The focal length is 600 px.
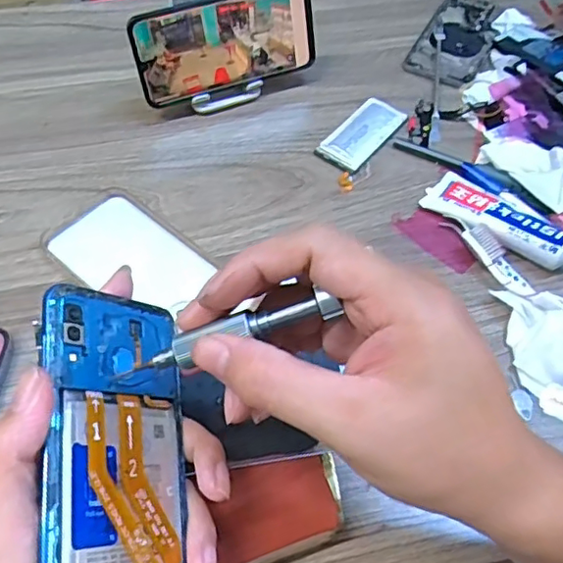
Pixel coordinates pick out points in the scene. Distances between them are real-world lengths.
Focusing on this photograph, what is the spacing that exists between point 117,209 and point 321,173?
0.558 feet

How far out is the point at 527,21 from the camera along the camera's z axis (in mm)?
618

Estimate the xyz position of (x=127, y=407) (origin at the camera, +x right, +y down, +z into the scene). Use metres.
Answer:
(-0.068, 0.056, 0.269)

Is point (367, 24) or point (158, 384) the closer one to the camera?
point (158, 384)

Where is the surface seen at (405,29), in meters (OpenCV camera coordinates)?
(0.126, -0.255, 0.612)

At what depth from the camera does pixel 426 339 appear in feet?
0.690

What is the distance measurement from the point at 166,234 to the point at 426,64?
32.0cm

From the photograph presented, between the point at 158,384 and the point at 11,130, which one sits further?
the point at 11,130

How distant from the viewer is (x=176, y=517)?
271 millimetres

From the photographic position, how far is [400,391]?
0.209 meters

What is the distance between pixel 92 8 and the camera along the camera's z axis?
0.631 m

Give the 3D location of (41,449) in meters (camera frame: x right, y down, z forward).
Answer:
(-0.092, 0.065, 0.233)

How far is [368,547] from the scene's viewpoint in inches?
13.79

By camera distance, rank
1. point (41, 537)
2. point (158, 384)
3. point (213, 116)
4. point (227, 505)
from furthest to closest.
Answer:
1. point (213, 116)
2. point (227, 505)
3. point (158, 384)
4. point (41, 537)

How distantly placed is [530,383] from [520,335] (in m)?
0.034

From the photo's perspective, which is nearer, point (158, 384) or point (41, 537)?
point (41, 537)

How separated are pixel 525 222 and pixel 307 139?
0.638 feet

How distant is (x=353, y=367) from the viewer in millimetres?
224

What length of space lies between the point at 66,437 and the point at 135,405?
0.124 feet

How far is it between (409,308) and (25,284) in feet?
1.065

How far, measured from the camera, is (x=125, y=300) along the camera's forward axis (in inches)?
11.38

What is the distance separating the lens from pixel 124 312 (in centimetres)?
28.5

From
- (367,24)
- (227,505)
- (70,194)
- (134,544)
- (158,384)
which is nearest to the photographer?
(134,544)
